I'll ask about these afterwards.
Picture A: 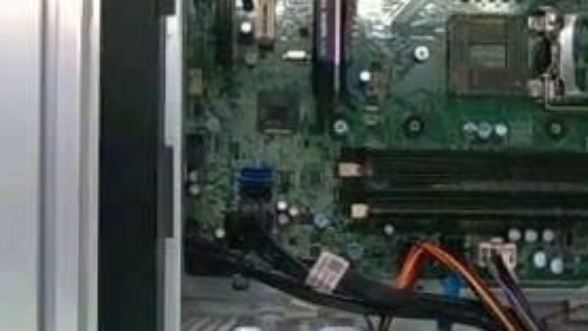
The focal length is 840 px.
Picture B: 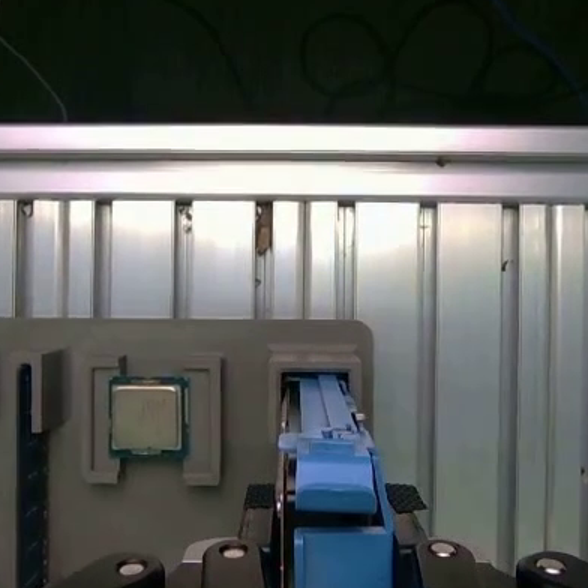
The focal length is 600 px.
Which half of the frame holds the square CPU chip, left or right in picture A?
right

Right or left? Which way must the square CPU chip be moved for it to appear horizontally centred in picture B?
right

